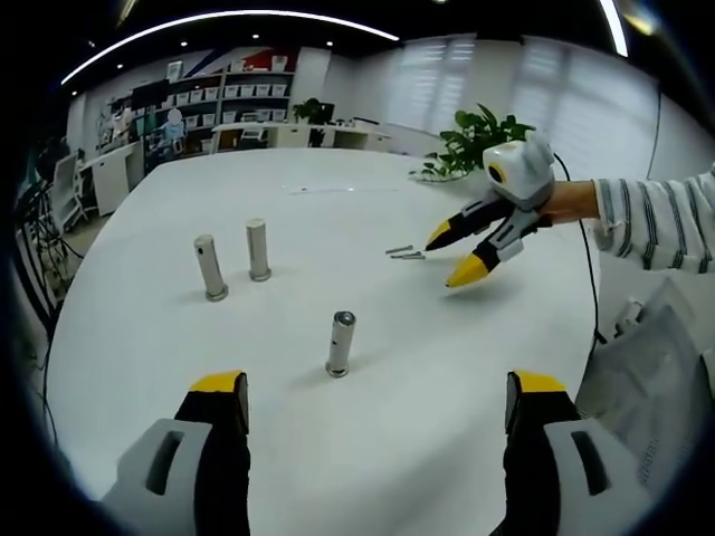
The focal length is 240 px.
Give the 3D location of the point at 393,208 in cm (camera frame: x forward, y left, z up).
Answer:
(48.6, -4.3, 13.6)

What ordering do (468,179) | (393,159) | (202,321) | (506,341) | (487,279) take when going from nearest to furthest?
(202,321), (506,341), (487,279), (468,179), (393,159)

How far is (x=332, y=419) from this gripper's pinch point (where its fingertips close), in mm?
63

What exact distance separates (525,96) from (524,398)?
299.6 cm

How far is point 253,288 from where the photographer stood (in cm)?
22.7

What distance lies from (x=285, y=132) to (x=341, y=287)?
9.298 feet

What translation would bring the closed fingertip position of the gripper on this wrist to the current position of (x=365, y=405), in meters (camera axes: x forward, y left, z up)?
(0.042, 0.009, -0.041)

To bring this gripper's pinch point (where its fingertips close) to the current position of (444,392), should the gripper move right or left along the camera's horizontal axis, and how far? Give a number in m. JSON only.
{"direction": "right", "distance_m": 0.056}

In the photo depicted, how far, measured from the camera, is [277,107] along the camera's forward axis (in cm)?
369.5

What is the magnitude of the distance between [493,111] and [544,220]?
285.3 cm

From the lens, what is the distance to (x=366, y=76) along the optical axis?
12.243 feet

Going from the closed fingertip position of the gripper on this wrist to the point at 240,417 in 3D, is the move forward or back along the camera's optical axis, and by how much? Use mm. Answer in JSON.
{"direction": "back", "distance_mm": 44}

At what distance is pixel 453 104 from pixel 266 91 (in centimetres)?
358.4

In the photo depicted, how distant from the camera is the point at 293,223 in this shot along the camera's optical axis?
351 millimetres

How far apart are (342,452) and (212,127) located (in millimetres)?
5305

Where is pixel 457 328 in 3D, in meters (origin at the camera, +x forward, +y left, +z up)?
(0.241, -0.091, -0.061)

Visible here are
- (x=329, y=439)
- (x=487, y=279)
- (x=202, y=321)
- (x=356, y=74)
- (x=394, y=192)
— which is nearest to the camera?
(x=329, y=439)

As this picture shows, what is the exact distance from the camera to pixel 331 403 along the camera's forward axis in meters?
0.153

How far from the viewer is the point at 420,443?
0.451 ft

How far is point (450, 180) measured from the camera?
2.720 ft

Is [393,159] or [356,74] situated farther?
[356,74]

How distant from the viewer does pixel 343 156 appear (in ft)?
2.890

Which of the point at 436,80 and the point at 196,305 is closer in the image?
the point at 196,305

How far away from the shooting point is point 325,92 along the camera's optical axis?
4.034 metres

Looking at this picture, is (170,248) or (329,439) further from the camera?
(170,248)

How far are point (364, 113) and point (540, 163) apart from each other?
16.440 ft

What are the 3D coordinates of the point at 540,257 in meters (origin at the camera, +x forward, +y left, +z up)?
(0.482, -0.412, 0.038)
